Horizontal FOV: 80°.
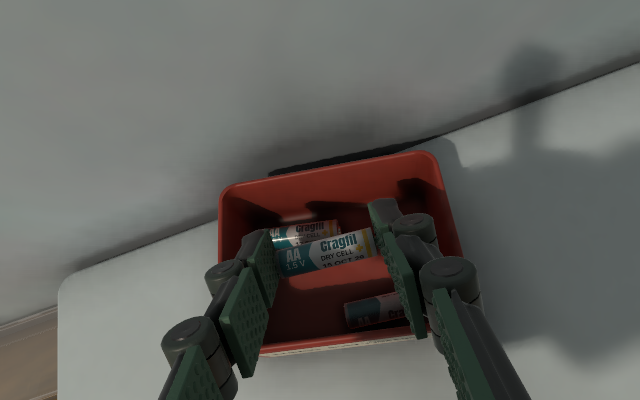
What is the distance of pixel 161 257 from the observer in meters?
0.264

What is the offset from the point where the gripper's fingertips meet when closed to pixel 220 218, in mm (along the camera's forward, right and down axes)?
(36, -55, -15)

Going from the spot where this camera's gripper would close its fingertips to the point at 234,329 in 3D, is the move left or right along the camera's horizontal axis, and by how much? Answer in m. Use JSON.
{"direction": "left", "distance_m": 0.029}

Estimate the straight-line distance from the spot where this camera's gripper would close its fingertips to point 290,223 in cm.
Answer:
8.8

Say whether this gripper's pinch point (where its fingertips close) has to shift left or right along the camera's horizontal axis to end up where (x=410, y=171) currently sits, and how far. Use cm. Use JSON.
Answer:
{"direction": "right", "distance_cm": 5.0}

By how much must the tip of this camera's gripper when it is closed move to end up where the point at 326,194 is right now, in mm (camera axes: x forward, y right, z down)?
(64, 2, -28)

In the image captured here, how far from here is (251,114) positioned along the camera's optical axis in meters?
0.200

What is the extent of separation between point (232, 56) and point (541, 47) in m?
0.183

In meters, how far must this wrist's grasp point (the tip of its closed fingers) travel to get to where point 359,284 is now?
0.070

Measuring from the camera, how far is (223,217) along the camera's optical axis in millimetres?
206

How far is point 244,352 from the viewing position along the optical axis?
0.122m

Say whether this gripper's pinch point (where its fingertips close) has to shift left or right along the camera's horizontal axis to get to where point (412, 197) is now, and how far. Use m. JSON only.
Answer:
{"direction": "right", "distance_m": 0.058}

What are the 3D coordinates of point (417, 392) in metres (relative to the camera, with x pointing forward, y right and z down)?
(0.204, 0.052, 0.103)

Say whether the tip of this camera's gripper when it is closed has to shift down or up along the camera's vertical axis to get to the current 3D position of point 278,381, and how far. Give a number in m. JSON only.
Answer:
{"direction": "down", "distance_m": 0.079}

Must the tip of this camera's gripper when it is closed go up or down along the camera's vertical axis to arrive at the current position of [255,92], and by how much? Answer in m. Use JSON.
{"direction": "up", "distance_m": 0.078}

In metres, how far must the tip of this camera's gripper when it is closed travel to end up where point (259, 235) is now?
0.033

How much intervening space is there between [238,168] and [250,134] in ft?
0.107

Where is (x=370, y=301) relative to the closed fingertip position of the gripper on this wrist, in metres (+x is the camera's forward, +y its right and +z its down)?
(0.042, 0.026, 0.031)

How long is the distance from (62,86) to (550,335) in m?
0.261

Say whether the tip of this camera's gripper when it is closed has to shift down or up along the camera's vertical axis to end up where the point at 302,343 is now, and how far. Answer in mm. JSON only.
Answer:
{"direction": "down", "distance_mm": 40}
